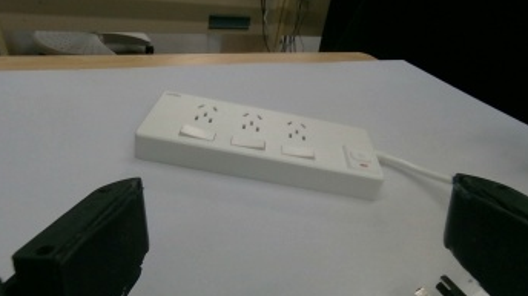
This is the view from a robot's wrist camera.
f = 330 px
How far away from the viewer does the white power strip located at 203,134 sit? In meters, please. 0.288 m
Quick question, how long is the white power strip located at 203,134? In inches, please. 8.3 in
